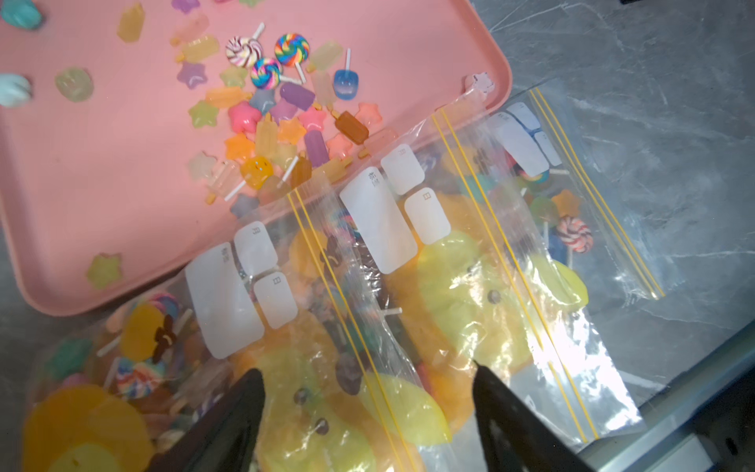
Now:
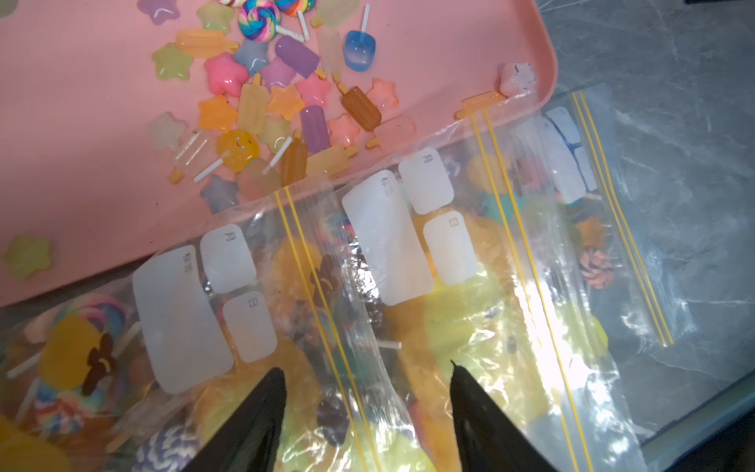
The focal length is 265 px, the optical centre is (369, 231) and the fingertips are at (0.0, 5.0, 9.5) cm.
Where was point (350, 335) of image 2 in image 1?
[357, 304]
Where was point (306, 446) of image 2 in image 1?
[328, 397]
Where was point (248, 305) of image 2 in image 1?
[273, 283]
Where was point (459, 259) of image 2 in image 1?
[434, 223]
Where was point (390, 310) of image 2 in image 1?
[388, 278]
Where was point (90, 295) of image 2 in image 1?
[152, 292]
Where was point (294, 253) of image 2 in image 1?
[306, 239]
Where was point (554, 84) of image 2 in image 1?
[510, 85]
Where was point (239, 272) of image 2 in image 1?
[265, 258]
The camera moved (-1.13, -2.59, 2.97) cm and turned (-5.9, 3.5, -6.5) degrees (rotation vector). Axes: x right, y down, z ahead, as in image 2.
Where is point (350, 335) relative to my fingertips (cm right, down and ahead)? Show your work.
Same point in image 1: (357, 304)
Lens distortion: small
With the camera's turn undone = (357, 304) rotated by (5.9, -3.5, 6.5) degrees = (335, 273)
Parallax in y = 273 - 335 = -62 px
Pixels from centre = 273 - 231 = 42 px
Depth = (focal length * move down - pixels from centre * move ahead) / parallax = (265 * (-2.59) - 42 * 2.97) / (-62) = (-686.35 - 124.74) / (-62) = -811.09 / (-62) = 13.1 cm
Right of the camera: about -0.9 cm
Down from the camera: about 4.8 cm
Offset = (right, down, depth) - fingertips = (-0.9, 4.8, 13.1) - (0.0, 5.0, 9.5) = (-0.9, -0.2, 3.6) cm
If I closed now, would that point be between the fingertips? no
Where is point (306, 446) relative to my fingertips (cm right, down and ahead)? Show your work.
Same point in image 1: (328, 397)
Lens distortion: small
With the camera's turn undone = (328, 397) rotated by (5.9, -3.5, 6.5) degrees = (298, 357)
Parallax in y = 357 - 446 = -89 px
Pixels from centre = 357 - 231 = 126 px
Depth = (focal length * move down - pixels from centre * move ahead) / parallax = (265 * (-2.59) - 126 * 2.97) / (-89) = (-686.35 - 374.22) / (-89) = -1060.57 / (-89) = 11.9 cm
Right of the camera: about -2.8 cm
Down from the camera: about 9.1 cm
Offset = (right, down, depth) - fingertips = (-2.8, 9.1, 11.9) - (0.0, 5.0, 9.5) = (-2.8, 4.1, 2.4) cm
If I closed now, would that point be between the fingertips? no
